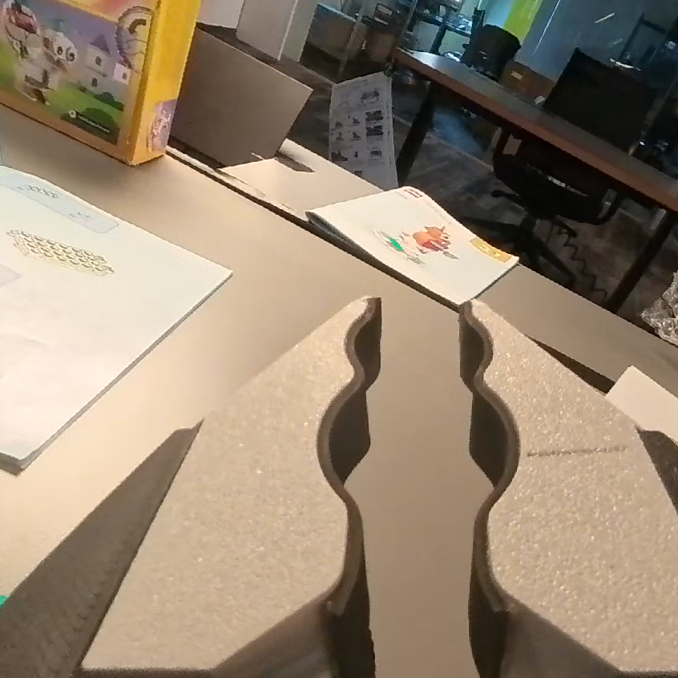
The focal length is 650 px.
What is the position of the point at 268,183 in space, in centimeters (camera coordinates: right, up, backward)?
(-4.7, 11.4, -49.5)

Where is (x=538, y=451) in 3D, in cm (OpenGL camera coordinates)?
(2.9, -1.6, -8.8)

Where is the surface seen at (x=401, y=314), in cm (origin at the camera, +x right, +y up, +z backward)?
(4.1, 1.4, -38.7)

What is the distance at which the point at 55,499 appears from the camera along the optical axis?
0.197 metres

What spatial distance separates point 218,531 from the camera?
81mm

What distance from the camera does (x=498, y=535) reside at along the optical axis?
0.075 m

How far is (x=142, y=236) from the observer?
0.348 metres

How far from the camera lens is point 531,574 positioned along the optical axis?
70 millimetres

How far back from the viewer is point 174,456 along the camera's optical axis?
3.71 inches

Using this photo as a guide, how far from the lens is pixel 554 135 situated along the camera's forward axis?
6.496 ft

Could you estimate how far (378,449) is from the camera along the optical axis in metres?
0.269

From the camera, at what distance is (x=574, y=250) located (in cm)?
351.6

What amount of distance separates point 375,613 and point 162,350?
0.454 feet
